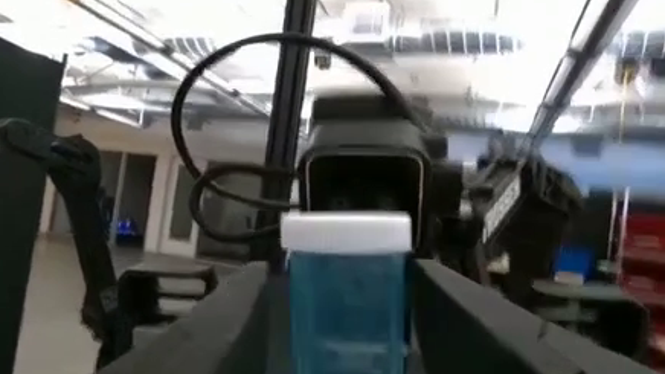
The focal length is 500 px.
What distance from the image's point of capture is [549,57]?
12.307ft

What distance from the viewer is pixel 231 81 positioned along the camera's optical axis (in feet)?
15.447

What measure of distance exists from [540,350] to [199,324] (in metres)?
0.047

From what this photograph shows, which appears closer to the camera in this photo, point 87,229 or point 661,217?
point 87,229

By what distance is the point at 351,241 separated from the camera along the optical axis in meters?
0.096

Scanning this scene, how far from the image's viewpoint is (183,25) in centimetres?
358.9

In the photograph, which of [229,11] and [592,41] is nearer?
[592,41]

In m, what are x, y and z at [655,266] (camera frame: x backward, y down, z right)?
(-3.849, 0.594, 2.397)

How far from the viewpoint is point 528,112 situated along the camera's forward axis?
452.2 centimetres

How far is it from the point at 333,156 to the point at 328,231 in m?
0.092

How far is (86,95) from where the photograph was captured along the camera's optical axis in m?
4.931

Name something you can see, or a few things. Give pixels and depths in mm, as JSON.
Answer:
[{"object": "bottle", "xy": [346, 345], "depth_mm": 95}]

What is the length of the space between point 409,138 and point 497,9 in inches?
136.81

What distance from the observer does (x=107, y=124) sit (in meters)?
5.185

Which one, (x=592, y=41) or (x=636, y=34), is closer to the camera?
(x=592, y=41)

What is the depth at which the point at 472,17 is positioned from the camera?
11.289 feet

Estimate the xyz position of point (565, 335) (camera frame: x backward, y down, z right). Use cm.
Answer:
(-7.2, 2.1, 3.3)

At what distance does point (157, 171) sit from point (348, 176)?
535.1cm
